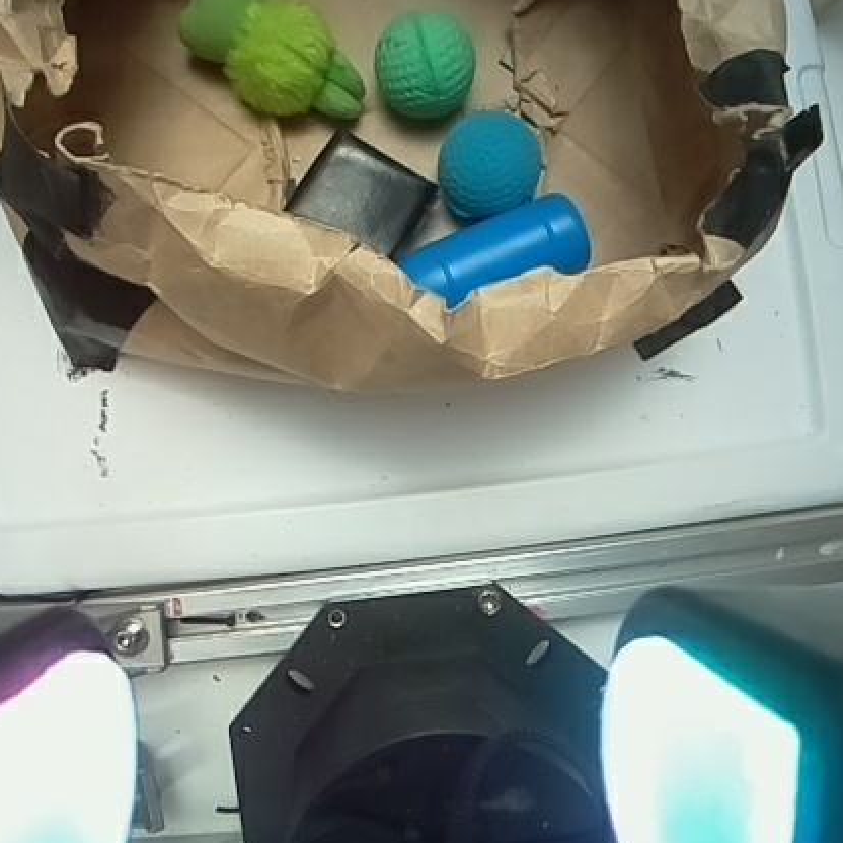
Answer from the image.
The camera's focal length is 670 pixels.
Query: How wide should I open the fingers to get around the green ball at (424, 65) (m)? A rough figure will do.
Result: approx. 0.04 meters
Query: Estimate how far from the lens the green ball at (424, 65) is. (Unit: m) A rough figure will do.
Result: approx. 0.25 meters
